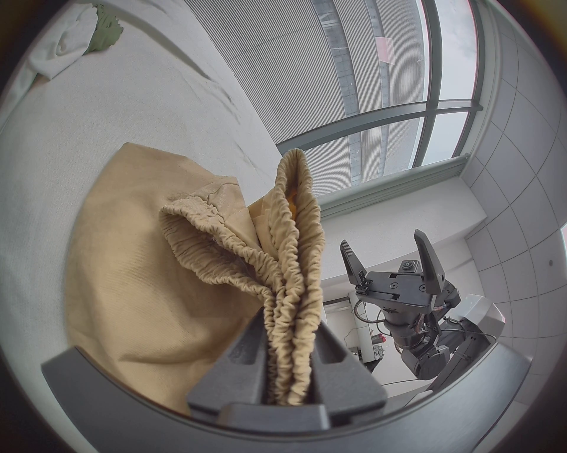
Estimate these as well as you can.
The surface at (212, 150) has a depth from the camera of 27.9 cm.
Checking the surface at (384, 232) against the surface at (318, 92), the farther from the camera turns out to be the surface at (384, 232).
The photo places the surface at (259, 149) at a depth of 61.1 cm.
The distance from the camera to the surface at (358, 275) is 20.3 cm.
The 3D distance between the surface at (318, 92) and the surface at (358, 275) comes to 127.5 cm.
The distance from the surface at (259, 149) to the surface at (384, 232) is 177.3 cm.
